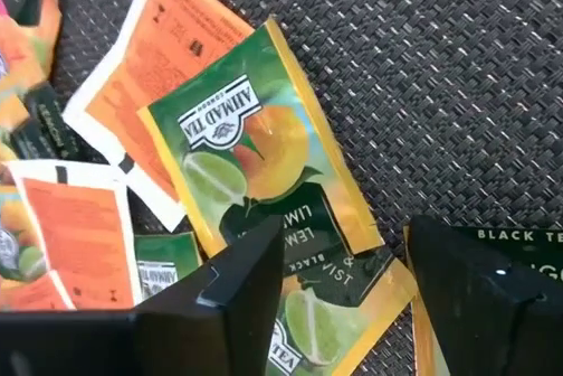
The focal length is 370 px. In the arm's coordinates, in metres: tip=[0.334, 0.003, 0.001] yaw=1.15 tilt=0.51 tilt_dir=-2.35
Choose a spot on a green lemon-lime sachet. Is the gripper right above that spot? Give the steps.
Green lemon-lime sachet: at (251, 157)
Spot straight below the gripper: (361, 229)
Gap right in the picture ≈ -0.039 m
Gap up in the picture ≈ 0.021 m
Picture right, in the arm's axes = (cos(yaw), sin(yaw)) = (cos(1.15), sin(1.15)) = (0.408, 0.913)
Picture up, in the arm's axes = (-sin(yaw), cos(yaw)) = (-0.913, 0.408)
Move = gap right · picture right + gap up · picture up = -0.039 · (0.408, 0.913) + 0.021 · (-0.913, 0.408) = (-0.035, -0.027) m
New position = tip + move = (0.334, 0.003) + (-0.035, -0.027) = (0.299, -0.024) m
Distance to move = √((-0.035)² + (-0.027)²) = 0.044 m
Lined up (within 0.02 m)? 0.044 ≥ 0.02, so no
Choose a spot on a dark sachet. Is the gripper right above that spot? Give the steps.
Dark sachet: at (546, 252)
Spot straight below the gripper: (361, 229)
Gap right in the picture ≈ 0.050 m
Gap up in the picture ≈ 0.001 m
Picture right, in the arm's axes = (cos(yaw), sin(yaw)) = (cos(1.15), sin(1.15)) = (0.408, 0.913)
Picture up, in the arm's axes = (-sin(yaw), cos(yaw)) = (-0.913, 0.408)
Move = gap right · picture right + gap up · picture up = 0.050 · (0.408, 0.913) + 0.001 · (-0.913, 0.408) = (0.019, 0.046) m
New position = tip + move = (0.334, 0.003) + (0.019, 0.046) = (0.353, 0.049) m
Distance to move = √(0.019² + 0.046²) = 0.050 m
Lined up (within 0.02 m)? 0.050 ≥ 0.02, so no
